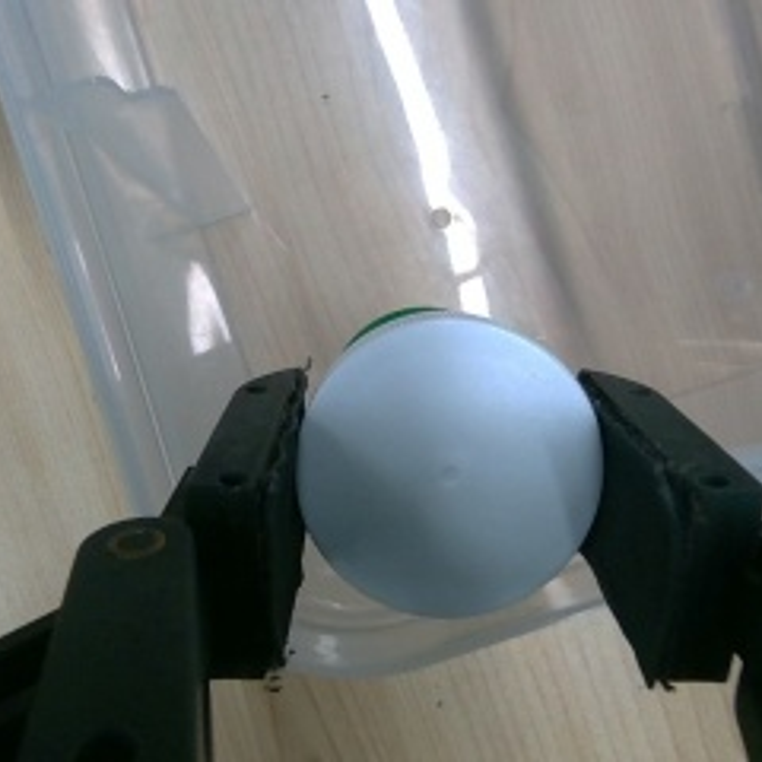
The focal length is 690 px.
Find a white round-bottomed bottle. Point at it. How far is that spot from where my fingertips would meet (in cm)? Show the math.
Where the fingertips would meet: at (434, 420), depth: about 11.2 cm
White round-bottomed bottle: at (446, 461), depth: about 8.7 cm
Forward = object depth - fingertip depth = 8.7 - 11.2 = -2.5 cm
Right of the fingertips: about -0.1 cm
Down from the fingertips: about 0.4 cm
Total distance = sqrt(forward^2 + right^2 + down^2) = sqrt((-2.5)^2 + (-0.1)^2 + 0.4^2) = 2.5 cm
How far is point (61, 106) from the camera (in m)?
0.199
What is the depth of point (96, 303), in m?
0.202
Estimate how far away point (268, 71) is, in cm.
20.1
